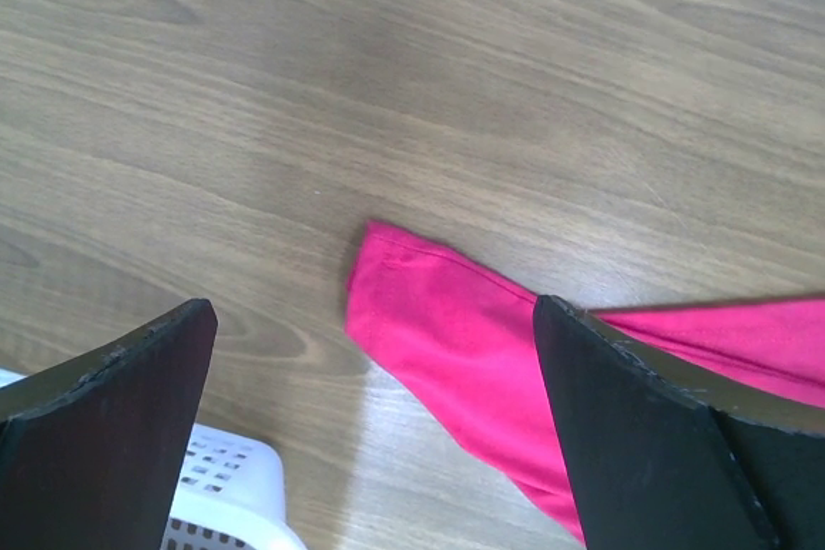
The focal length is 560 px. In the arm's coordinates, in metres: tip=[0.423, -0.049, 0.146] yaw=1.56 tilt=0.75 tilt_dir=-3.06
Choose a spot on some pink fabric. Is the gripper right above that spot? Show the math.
Pink fabric: at (438, 318)
Spot straight below the gripper: (394, 236)
Offset right in the image ≈ 0.021 m
Offset up in the image ≈ -0.042 m
Image right, in the arm's axes = (cos(yaw), sin(yaw)) = (cos(1.56), sin(1.56)) = (0.011, 1.000)
Image up, in the arm's axes = (-sin(yaw), cos(yaw)) = (-1.000, 0.011)
Move = offset right * image right + offset up * image up = 0.021 * (0.011, 1.000) + (-0.042) * (-1.000, 0.011) = (0.042, 0.021) m
New position = tip + move = (0.423, -0.049) + (0.042, 0.021) = (0.465, -0.028) m
Distance to move = sqrt(0.042^2 + 0.021^2) = 0.047 m
Lined up (within 0.02 m)? 0.047 >= 0.02, so no
